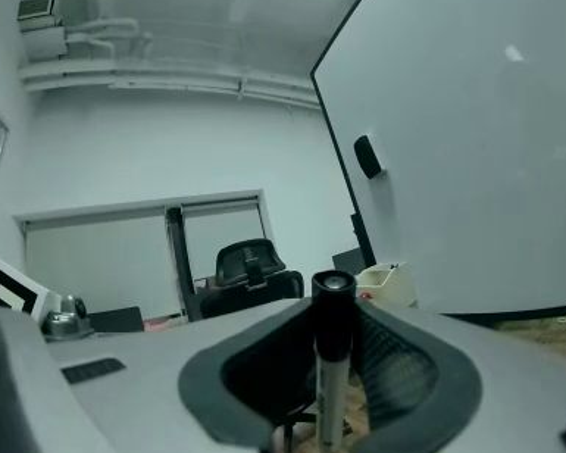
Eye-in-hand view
Prompt: Give me the depth of the whiteboard marker @ (331, 368). Use meters.
Response: 0.11 metres

Prompt: I'm trying to figure out if pixel (310, 0) or the black cap @ (334, 309) is closer to the camera. Which?
Response: the black cap @ (334, 309)

Prompt: What's the z-distance of the upright office chair @ (246, 265) from the camera, in meters?
Response: 1.03 metres

